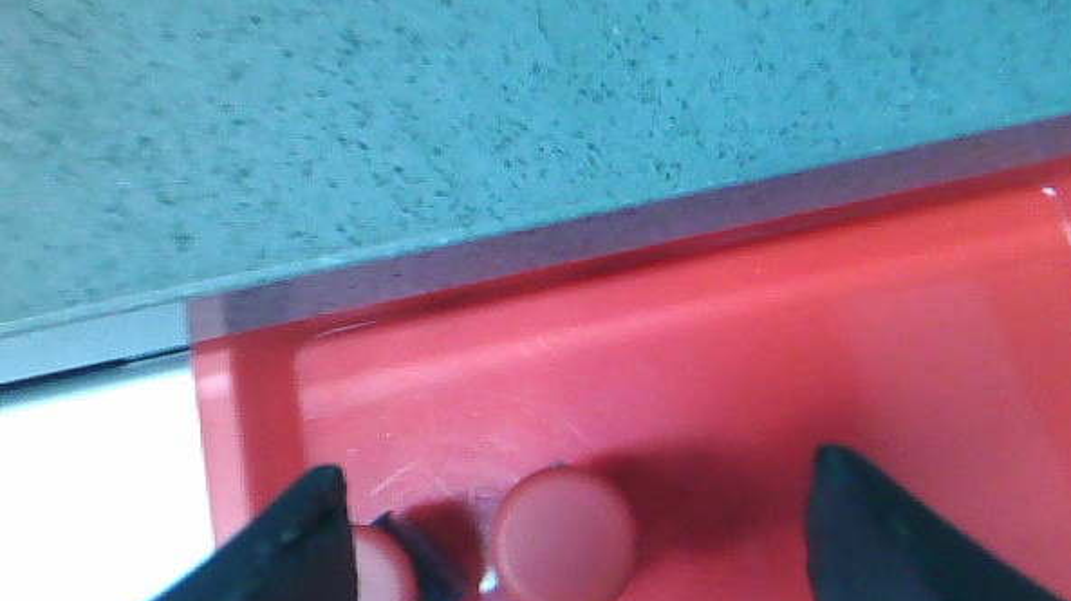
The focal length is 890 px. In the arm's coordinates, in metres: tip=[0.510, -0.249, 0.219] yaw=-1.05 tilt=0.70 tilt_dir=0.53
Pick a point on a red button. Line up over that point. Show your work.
Red button: at (566, 545)
Spot straight below the gripper: (599, 563)
Offset right in the picture ≈ -0.008 m
Offset up in the picture ≈ 0.004 m
Picture right, in the arm's axes = (cos(yaw), sin(yaw)) = (cos(-1.05), sin(-1.05)) = (0.498, -0.867)
Picture up, in the arm's axes = (-sin(yaw), cos(yaw)) = (0.867, 0.498)
Move = offset right × picture right + offset up × picture up = -0.008 × (0.498, -0.867) + 0.004 × (0.867, 0.498) = (-0.001, 0.009) m
Goal = tip + move = (0.510, -0.249) + (-0.001, 0.009) = (0.509, -0.240) m
Distance to move = √((-0.001)² + 0.009²) = 0.009 m
Lined up before moving (within 0.02 m)? 0.009 < 0.02, so yes
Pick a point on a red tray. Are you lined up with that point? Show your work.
Red tray: at (866, 342)
Spot straight below the gripper: (599, 563)
Offset right in the picture ≈ 0.096 m
Offset up in the picture ≈ 0.075 m
Picture right, in the arm's axes = (cos(yaw), sin(yaw)) = (cos(-1.05), sin(-1.05)) = (0.498, -0.867)
Picture up, in the arm's axes = (-sin(yaw), cos(yaw)) = (0.867, 0.498)
Move = offset right × picture right + offset up × picture up = 0.096 × (0.498, -0.867) + 0.075 × (0.867, 0.498) = (0.113, -0.046) m
Goal = tip + move = (0.510, -0.249) + (0.113, -0.046) = (0.623, -0.295) m
Distance to move = √(0.113² + (-0.046)²) = 0.122 m
Lined up (within 0.02 m)? 0.122 ≥ 0.02, so no
